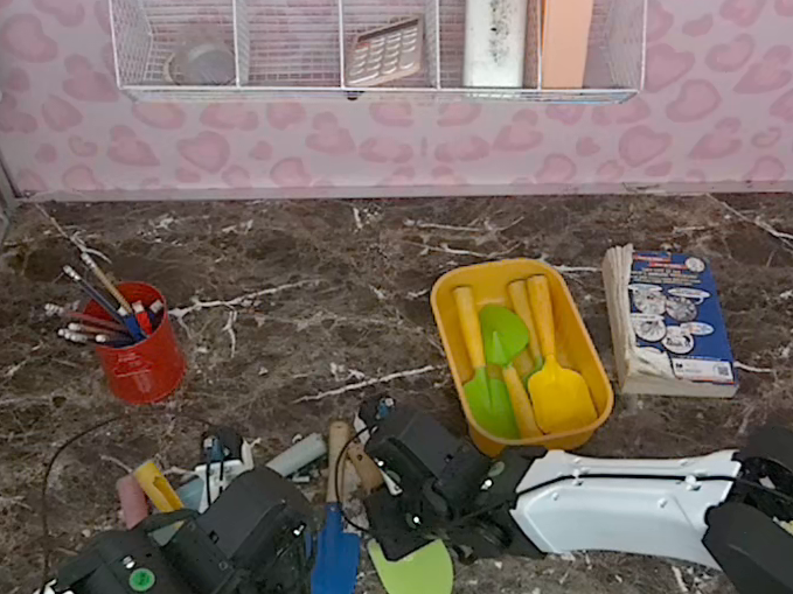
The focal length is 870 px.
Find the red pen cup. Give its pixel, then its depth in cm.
(145, 368), 96.4 cm
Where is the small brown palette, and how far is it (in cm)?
(376, 54), 96.8 cm
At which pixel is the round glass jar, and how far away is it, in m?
(203, 56), 0.945 m
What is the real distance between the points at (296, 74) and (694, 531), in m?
0.789
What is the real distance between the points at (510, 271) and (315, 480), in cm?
34.2
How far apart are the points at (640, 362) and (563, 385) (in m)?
0.093
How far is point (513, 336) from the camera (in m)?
1.051
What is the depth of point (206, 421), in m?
1.011
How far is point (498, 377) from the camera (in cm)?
102.3
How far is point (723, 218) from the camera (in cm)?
120.6
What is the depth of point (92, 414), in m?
1.014
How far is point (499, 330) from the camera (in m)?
1.051
